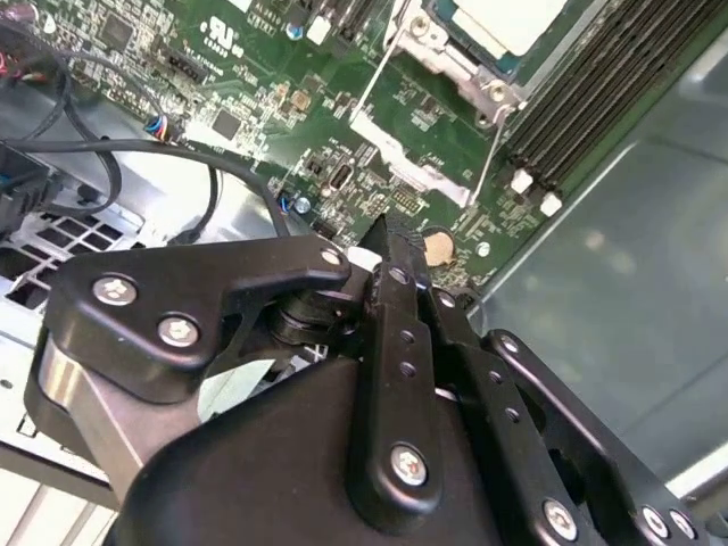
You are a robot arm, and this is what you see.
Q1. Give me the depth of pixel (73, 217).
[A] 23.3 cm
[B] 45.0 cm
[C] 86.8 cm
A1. [A]

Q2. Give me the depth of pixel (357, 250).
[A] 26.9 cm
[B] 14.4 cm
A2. [B]

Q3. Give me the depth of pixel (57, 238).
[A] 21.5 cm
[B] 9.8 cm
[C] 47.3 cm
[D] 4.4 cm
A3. [A]

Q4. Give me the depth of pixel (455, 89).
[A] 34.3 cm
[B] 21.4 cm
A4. [B]

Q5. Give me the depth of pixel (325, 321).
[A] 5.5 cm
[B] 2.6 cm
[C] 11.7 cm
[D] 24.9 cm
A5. [C]

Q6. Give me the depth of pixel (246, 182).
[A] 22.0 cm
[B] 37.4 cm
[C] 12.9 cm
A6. [A]

